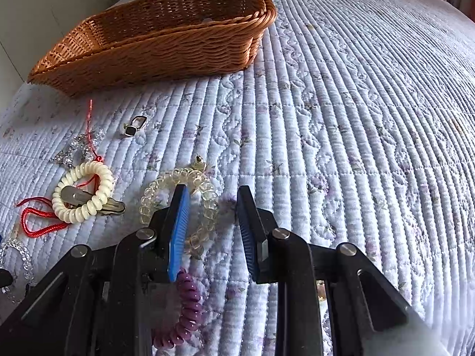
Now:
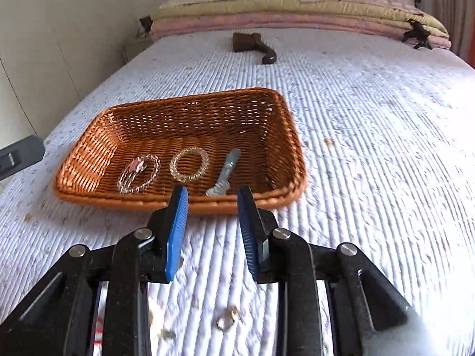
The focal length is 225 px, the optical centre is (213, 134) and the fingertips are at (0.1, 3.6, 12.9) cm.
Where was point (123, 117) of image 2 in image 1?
[104, 22]
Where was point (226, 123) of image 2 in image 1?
[202, 11]
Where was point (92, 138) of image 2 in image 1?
[71, 40]
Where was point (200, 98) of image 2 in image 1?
out of view
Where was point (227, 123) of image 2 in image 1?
[204, 11]
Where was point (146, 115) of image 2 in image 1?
[125, 15]
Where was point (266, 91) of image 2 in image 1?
out of view
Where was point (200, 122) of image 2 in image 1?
[177, 13]
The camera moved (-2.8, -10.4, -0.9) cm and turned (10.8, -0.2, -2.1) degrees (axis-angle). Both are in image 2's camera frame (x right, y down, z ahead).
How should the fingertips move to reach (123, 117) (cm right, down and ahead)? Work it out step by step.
Same point in image 1: (104, 22)
Lens distortion: too large to triangulate
Depth ≈ 34.6 cm
Right of the camera ≈ -14.7 cm
Down from the camera ≈ -2.8 cm
From the fingertips = (right, down, depth) - fingertips = (-14.7, -2.8, 34.6) - (0.1, 3.6, 12.9) = (-14.8, -6.4, 21.7) cm
Is that point where the fingertips would close? no
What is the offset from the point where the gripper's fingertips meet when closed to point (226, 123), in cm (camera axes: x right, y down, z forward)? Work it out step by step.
Same point in image 1: (202, 11)
Lens distortion: too large to triangulate
Depth ≈ 32.5 cm
Right of the camera = (x - centre x) * depth / focal length = (226 - 213) * 32.5 / 225 = 1.9 cm
Down from the camera = (y - centre y) * depth / focal length = (123 - 134) * 32.5 / 225 = -1.6 cm
From the fingertips = (right, down, depth) - fingertips = (1.9, -1.6, 32.5) - (0.1, 3.6, 12.9) = (1.8, -5.2, 19.6) cm
Is that point where the fingertips would close? no
